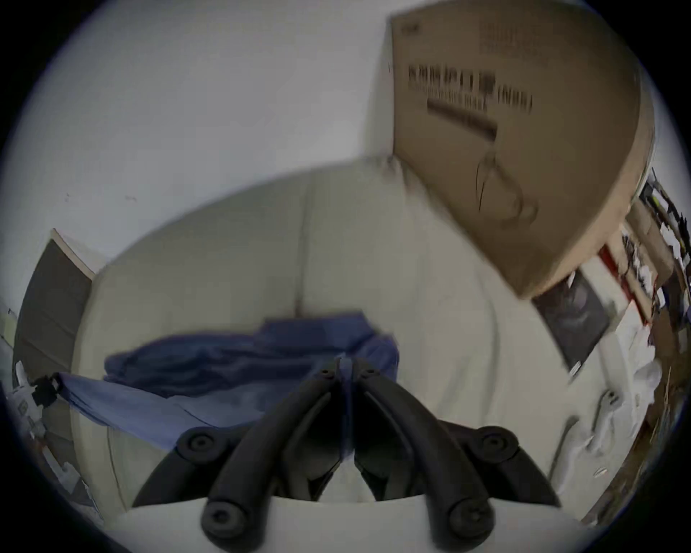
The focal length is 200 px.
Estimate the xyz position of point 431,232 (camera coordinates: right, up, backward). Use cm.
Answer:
(14.2, 7.3, -31.5)

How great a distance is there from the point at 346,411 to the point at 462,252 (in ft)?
0.954

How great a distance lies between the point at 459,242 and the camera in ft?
0.981

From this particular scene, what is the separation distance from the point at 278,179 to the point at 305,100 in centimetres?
23.6

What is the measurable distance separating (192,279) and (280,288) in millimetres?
193

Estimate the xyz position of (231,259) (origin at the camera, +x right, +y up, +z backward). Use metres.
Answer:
(-0.200, 0.031, -0.324)

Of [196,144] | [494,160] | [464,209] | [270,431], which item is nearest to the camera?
[270,431]

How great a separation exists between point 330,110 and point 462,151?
0.378m

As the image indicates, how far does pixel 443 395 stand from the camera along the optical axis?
0.182 metres

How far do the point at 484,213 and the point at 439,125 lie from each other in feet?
0.670

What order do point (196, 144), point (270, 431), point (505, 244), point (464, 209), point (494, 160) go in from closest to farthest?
point (270, 431) → point (494, 160) → point (505, 244) → point (464, 209) → point (196, 144)

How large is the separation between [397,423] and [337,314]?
19.7 cm

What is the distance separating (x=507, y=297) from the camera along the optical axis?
0.775ft

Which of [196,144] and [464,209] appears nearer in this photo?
[464,209]

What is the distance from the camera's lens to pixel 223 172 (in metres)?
0.491

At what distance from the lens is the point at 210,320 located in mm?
260

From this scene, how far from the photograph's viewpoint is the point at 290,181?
0.447 meters

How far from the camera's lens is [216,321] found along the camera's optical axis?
0.849ft

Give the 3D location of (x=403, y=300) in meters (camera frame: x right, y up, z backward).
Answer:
(0.074, -0.030, -0.252)

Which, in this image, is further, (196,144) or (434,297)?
(196,144)

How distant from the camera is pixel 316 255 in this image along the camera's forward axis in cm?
30.7

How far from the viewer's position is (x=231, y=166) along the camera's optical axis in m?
0.486

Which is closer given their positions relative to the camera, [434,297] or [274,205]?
[434,297]
